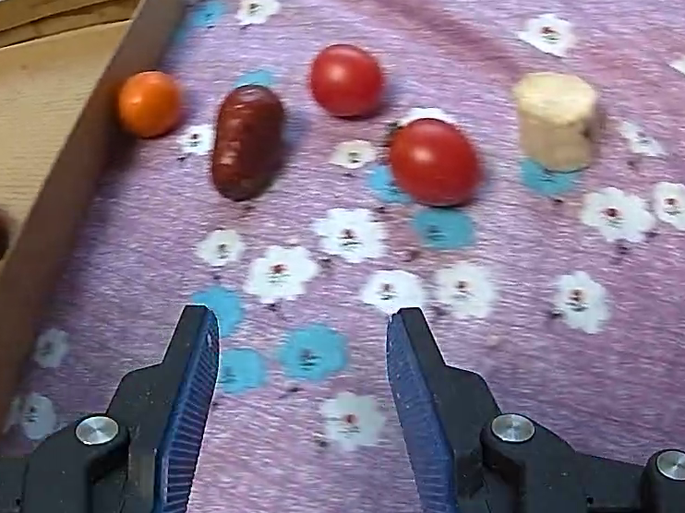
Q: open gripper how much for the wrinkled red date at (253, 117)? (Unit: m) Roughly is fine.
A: Close to 0.03 m.
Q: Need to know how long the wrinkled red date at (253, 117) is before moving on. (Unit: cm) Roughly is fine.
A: Approximately 5 cm.
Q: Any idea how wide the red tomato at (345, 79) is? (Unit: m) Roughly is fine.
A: Roughly 0.03 m.
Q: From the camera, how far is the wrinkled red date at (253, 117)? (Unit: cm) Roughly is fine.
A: About 22 cm.
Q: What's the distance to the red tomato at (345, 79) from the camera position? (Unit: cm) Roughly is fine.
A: Roughly 23 cm.
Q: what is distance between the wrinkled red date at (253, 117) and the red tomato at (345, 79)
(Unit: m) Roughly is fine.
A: About 0.04 m.
